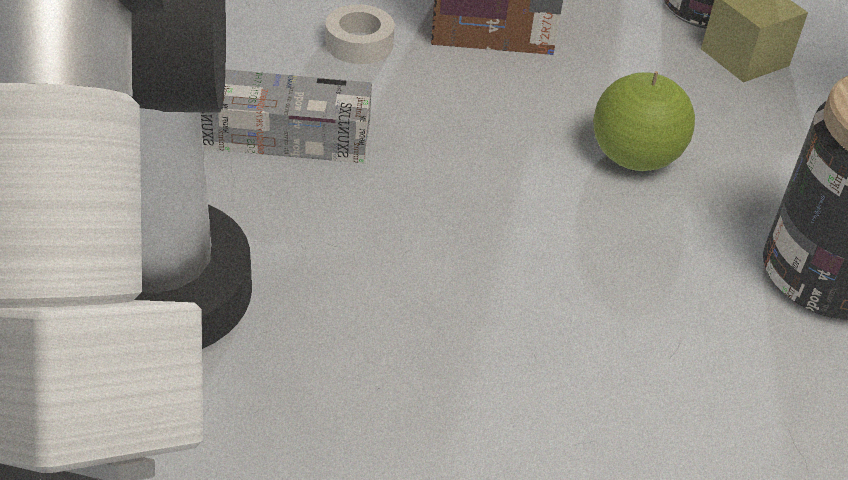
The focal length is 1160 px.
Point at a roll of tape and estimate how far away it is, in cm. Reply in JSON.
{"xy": [359, 44], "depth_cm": 87.0}
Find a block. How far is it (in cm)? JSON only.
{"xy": [753, 35], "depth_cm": 87.4}
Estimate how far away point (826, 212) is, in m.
0.68
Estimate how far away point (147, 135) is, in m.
0.58
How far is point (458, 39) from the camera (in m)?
0.90
